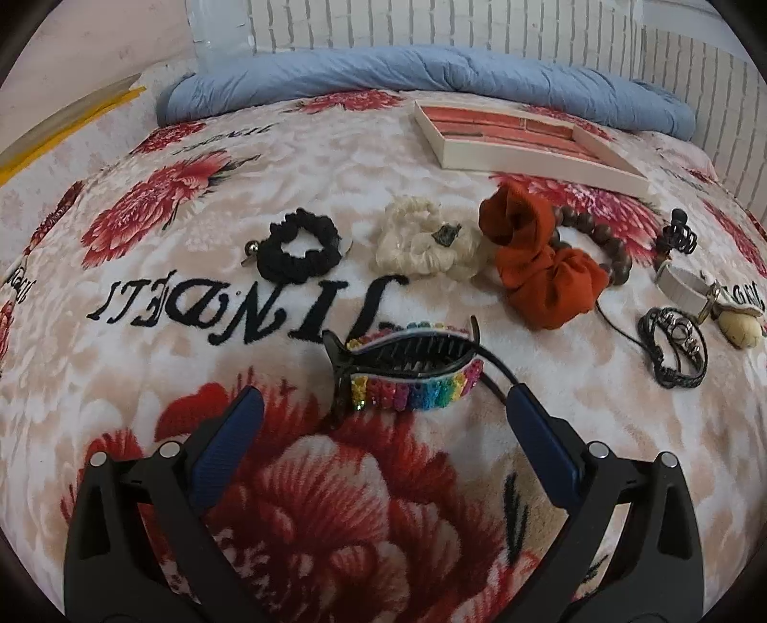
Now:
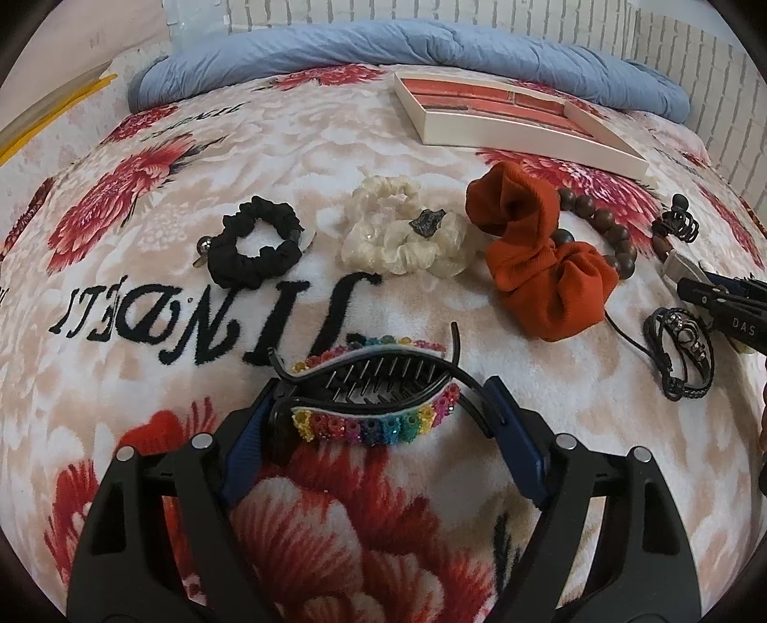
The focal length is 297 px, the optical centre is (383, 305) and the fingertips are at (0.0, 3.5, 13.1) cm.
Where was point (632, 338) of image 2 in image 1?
[626, 333]
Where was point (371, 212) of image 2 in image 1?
[400, 225]
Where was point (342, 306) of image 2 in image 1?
[375, 301]
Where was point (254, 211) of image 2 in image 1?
[298, 221]
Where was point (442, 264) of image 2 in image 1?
[459, 268]
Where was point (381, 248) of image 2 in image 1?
[409, 253]
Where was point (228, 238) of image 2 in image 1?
[275, 243]
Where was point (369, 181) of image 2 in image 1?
[399, 199]
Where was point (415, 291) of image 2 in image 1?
[436, 291]
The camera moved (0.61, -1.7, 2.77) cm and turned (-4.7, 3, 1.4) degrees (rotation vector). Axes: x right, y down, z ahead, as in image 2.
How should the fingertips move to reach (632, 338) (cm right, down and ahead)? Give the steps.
Match in image 1: (626, 333)
Lens distortion: noticeable, but triangulation still works here
With the camera's turn undone = (626, 333) rotated by (4.7, -3, -1.4) degrees = (601, 302)
Shift in y = 302 - 338 = -36 px
Pixels from centre = 302 - 305 = -3 px
Depth = (focal length * move down - pixels from centre * move ahead) / shift = (297 * (-1.7) - (-3) * 2.77) / (-36) = (-504.9 - (-8.31)) / (-36) = -496.59 / (-36) = 13.8 cm
Right of the camera: about 15.8 cm
Down from the camera: about 2.1 cm
From the fingertips = (right, down, depth) - fingertips = (15.8, 2.1, 13.8) - (0.0, 3.5, 13.1) = (15.8, -1.4, 0.7) cm
Between the fingers? no
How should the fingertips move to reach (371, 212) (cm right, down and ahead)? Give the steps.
Match in image 1: (400, 225)
Lens distortion: too large to triangulate
Depth: about 15.1 cm
Right of the camera: about -0.6 cm
Down from the camera: about -4.9 cm
From the fingertips = (right, down, depth) - fingertips = (-0.6, -4.9, 15.1) - (0.0, 3.5, 13.1) = (-0.6, -8.4, 2.0) cm
Between the fingers? no
